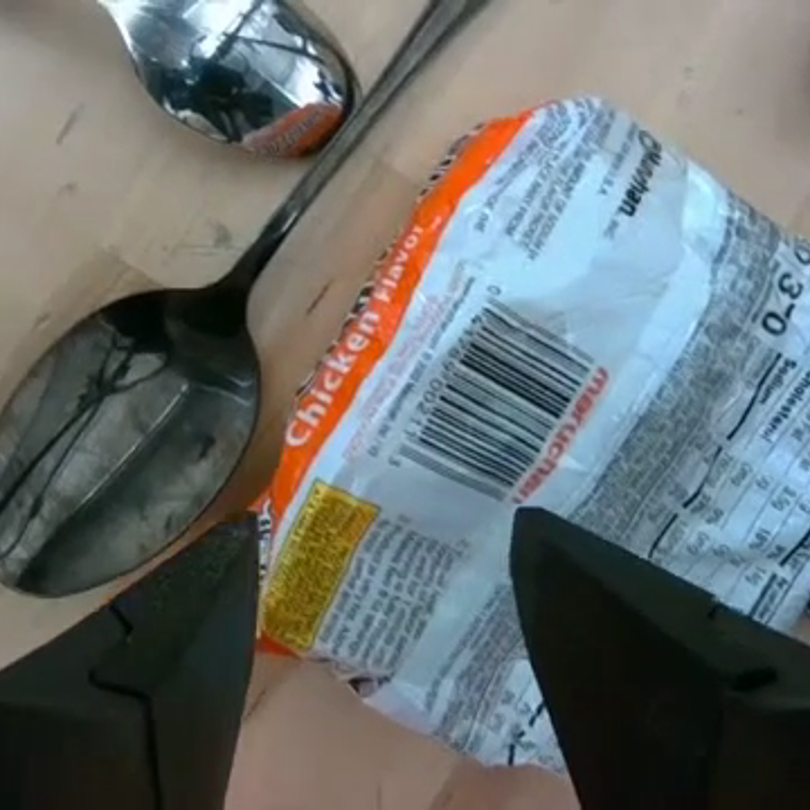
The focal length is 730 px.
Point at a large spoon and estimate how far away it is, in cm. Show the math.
Position in the image: (241, 66)
Edges: (140, 78), (354, 78)
Apparent span = 354 - 140 = 214 px
Physical span ≈ 4.4 cm
Distance = focal length × physical span / apparent span = 730 × 4.4 / 214 = 15.0 cm
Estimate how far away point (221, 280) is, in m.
0.156
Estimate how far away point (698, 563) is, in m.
0.133
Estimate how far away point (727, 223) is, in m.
0.128
